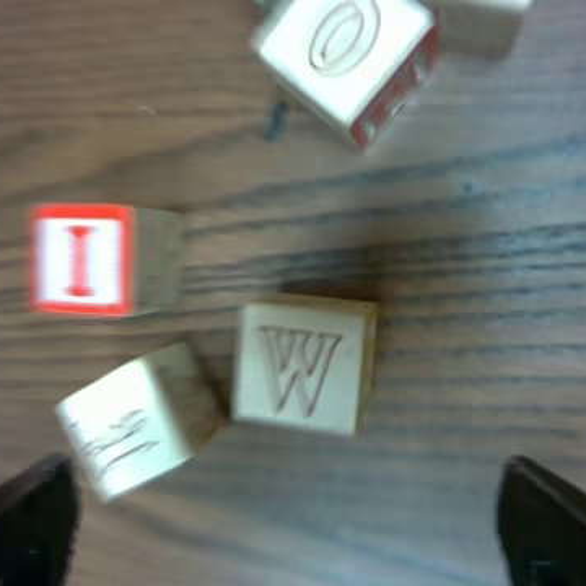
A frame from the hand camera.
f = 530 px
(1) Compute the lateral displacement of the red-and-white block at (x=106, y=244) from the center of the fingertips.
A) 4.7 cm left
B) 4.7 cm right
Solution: A
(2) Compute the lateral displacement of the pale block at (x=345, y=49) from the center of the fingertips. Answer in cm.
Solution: 1.4 cm right
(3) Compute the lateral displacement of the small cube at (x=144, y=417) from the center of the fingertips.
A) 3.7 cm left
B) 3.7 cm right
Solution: A
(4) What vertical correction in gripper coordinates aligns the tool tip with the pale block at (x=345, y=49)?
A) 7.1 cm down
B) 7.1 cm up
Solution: B
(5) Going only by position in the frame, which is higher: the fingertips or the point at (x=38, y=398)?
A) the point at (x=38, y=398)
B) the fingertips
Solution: A
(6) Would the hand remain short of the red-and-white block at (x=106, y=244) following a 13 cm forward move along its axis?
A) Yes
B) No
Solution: B
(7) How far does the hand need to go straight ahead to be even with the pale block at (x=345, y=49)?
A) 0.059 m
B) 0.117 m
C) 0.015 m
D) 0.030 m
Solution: A
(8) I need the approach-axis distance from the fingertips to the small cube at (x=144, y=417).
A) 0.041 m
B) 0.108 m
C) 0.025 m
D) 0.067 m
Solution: A
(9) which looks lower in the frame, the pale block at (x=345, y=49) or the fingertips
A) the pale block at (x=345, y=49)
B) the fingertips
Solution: B
